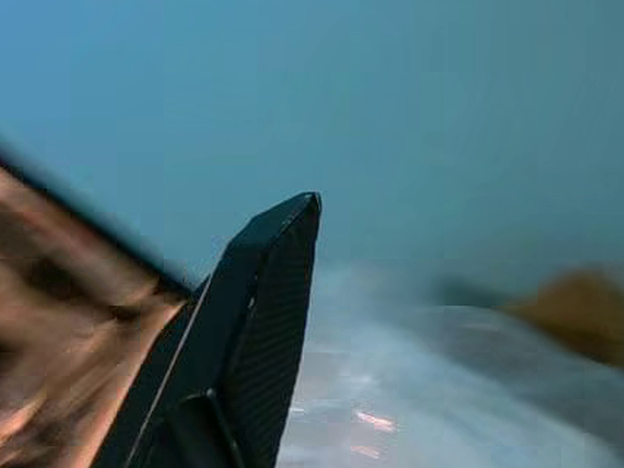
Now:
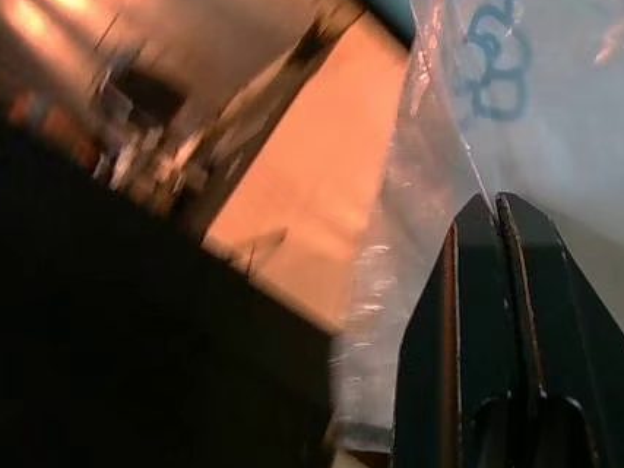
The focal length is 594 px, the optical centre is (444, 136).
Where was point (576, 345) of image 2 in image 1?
on the gripper
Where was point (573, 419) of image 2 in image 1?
on the gripper
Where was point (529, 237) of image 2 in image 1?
on the gripper
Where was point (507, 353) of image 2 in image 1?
on the gripper
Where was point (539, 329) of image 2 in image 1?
on the gripper
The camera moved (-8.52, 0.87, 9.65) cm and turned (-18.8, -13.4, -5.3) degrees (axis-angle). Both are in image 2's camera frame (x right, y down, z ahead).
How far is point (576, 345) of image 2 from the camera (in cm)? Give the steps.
Match in image 1: it moves with the camera, so can't triangulate
Depth by eye ≈ 7.1 cm
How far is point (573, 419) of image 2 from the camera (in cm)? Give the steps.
Match in image 1: it moves with the camera, so can't triangulate
Depth by eye ≈ 6.5 cm
